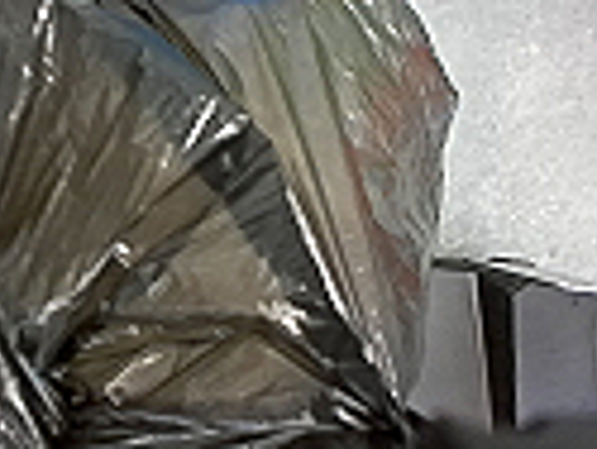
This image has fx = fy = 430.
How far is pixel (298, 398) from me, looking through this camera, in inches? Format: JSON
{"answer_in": 5.1}
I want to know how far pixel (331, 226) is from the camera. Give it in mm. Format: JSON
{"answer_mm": 129}
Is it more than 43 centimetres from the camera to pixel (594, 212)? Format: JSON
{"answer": true}
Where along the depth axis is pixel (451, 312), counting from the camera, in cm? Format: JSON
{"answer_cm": 51.1}
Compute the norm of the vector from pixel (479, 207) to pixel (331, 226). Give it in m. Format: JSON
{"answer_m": 0.772}
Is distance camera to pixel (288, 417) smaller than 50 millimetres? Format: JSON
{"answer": false}
